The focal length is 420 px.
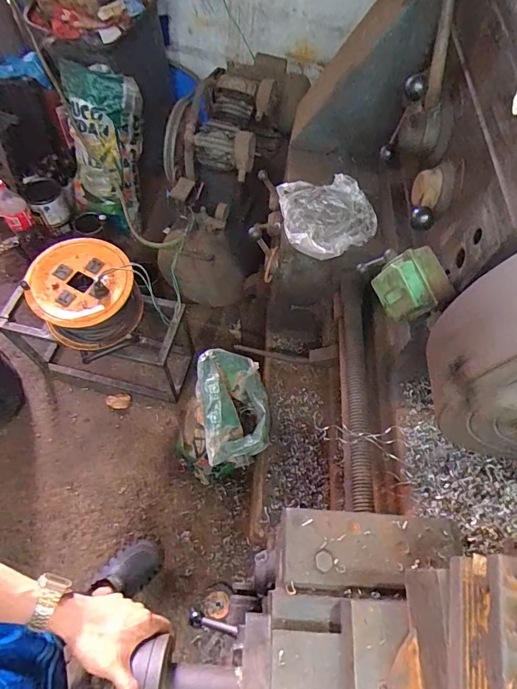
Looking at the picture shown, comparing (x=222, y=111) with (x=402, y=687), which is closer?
(x=402, y=687)

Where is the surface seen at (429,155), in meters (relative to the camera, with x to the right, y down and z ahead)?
(0.310, -0.343, 0.760)

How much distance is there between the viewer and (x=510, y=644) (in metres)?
0.312

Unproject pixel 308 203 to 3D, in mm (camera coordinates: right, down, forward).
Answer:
(112, -316, 935)

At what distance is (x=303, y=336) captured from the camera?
1.193 meters

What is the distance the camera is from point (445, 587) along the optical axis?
38.9 cm

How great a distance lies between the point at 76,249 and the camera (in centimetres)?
115.4

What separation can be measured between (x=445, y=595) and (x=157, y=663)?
312 mm

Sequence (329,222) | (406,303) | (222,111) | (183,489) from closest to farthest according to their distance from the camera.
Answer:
(406,303) → (329,222) → (222,111) → (183,489)

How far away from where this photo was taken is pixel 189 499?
135.8 centimetres

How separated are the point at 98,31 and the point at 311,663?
166.2 cm

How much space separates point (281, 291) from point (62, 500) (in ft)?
3.197

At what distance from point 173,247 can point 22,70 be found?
85.7cm

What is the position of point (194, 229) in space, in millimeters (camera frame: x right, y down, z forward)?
(-199, -355, 1289)

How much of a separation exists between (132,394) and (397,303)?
1092 mm

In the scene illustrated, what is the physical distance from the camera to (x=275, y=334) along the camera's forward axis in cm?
121.6

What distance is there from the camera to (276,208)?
3.387 ft

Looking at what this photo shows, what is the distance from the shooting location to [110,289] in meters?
1.116

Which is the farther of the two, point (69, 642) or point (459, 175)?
point (459, 175)

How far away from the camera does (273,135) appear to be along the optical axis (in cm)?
147.7

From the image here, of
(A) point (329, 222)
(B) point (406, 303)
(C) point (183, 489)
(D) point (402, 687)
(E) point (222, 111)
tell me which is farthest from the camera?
(C) point (183, 489)

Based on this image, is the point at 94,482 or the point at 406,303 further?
the point at 94,482

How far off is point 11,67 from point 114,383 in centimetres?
115.3
